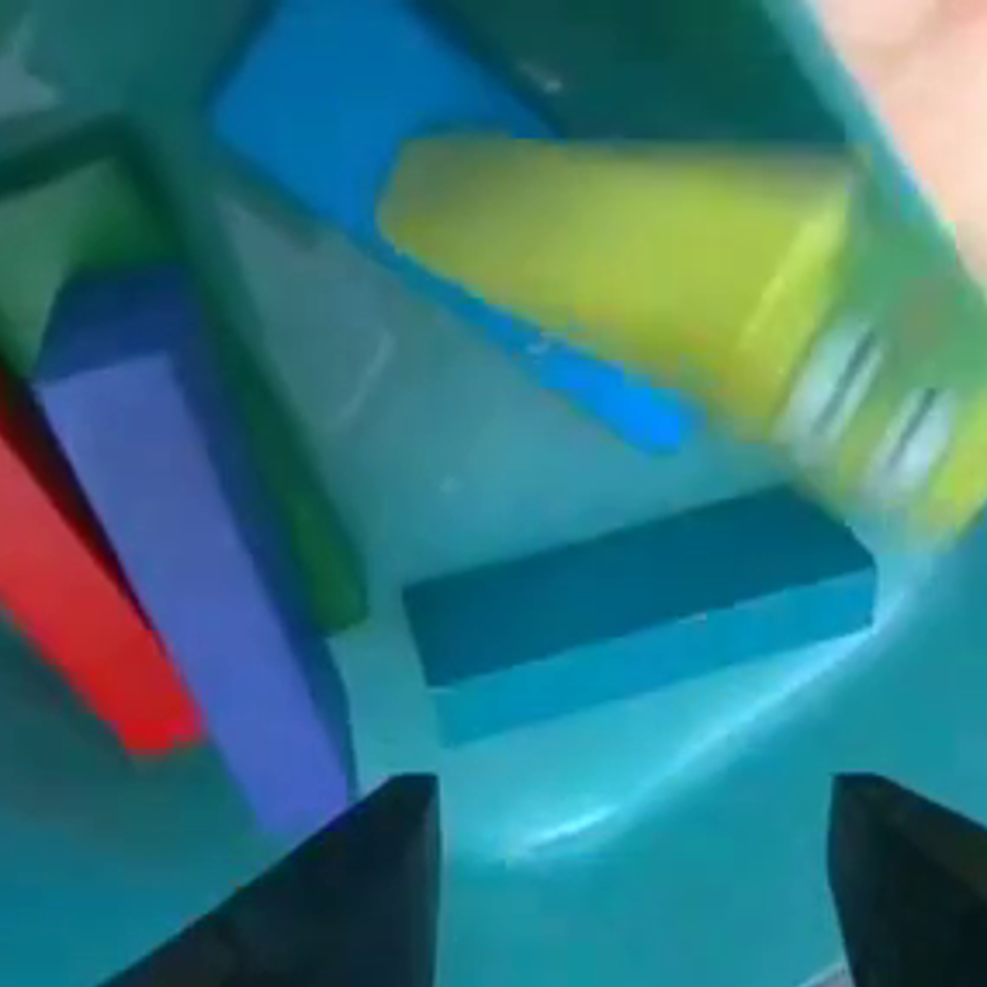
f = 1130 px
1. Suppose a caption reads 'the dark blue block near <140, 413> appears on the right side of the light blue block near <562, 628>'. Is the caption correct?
no
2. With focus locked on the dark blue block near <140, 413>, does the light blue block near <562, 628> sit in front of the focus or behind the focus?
behind the focus
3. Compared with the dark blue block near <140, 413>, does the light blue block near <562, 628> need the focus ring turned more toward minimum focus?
no
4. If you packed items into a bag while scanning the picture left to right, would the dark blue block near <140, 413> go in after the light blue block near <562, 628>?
no
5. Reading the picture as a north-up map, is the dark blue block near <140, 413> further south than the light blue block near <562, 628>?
no
